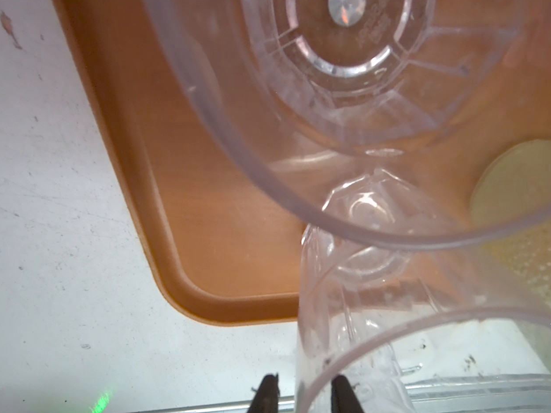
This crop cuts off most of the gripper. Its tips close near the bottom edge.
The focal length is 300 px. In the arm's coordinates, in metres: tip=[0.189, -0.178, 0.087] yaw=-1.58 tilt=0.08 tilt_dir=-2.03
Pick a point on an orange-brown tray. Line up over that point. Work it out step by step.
Orange-brown tray: pixel (220, 239)
Spot straight below the gripper: (289, 253)
Gap right in the image ~ -0.036 m
Gap up in the image ~ 0.011 m
Image right, in the arm's axes = (cos(yaw), sin(yaw)) = (cos(-1.58), sin(-1.58)) = (-0.009, -1.000)
Image up, in the arm's axes = (-sin(yaw), cos(yaw)) = (1.000, -0.009)
Move = gap right * image right + gap up * image up = -0.036 * (-0.009, -1.000) + 0.011 * (1.000, -0.009) = (0.011, 0.036) m
Target = tip + move = (0.189, -0.178) + (0.011, 0.036) = (0.200, -0.142) m
Length of the move = sqrt(0.011**2 + 0.036**2) = 0.038 m
Already lined up (within 0.02 m)? 0.038 >= 0.02, so no
